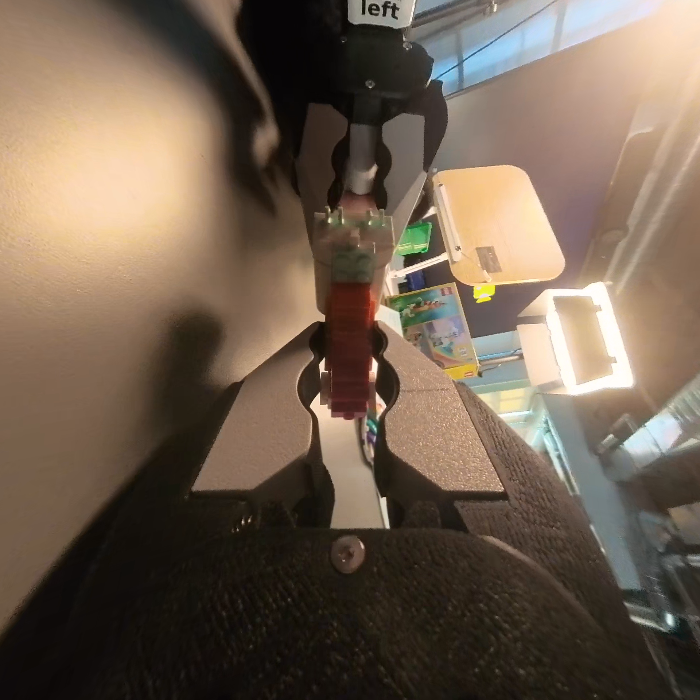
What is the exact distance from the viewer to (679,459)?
2877 millimetres

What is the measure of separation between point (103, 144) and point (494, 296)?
2309 millimetres

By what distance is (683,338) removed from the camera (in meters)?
2.848

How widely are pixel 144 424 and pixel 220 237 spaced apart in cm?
8.5

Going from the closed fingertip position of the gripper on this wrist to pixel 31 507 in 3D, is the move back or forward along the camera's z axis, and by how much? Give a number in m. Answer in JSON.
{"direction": "back", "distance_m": 0.097}

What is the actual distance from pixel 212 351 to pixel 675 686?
611.0 cm

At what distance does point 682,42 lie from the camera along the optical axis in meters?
1.788

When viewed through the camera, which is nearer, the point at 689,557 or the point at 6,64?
the point at 6,64

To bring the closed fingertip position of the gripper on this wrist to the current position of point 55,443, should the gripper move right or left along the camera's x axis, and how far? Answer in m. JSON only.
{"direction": "left", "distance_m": 0.062}

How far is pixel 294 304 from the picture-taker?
0.188 meters

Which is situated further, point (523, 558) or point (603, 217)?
point (603, 217)

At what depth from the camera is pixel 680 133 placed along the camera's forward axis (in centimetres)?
200.0

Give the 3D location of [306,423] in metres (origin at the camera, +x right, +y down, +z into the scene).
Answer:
(-0.012, 0.020, 0.080)

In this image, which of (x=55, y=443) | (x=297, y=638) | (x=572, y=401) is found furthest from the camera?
(x=572, y=401)

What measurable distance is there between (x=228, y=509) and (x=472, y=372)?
50.5 cm

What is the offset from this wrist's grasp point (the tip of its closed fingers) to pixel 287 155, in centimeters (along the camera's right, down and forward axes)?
(-4.8, -13.7, 7.4)

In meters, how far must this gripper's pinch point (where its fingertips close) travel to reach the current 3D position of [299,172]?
0.089

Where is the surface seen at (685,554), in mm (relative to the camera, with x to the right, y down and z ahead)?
(3513, 2140, 3071)

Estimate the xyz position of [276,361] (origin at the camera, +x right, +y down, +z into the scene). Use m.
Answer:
(-0.026, 0.004, 0.105)

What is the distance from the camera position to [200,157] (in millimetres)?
126

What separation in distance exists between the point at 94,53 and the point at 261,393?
4.44 inches

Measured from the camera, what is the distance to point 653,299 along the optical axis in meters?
3.084

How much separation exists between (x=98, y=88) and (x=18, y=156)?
0.133ft

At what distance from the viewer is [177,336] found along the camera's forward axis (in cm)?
9.7

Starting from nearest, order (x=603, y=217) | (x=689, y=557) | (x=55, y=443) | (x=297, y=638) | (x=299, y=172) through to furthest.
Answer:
(x=297, y=638), (x=55, y=443), (x=299, y=172), (x=603, y=217), (x=689, y=557)

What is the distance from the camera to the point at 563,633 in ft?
0.136

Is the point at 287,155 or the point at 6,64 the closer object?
the point at 6,64
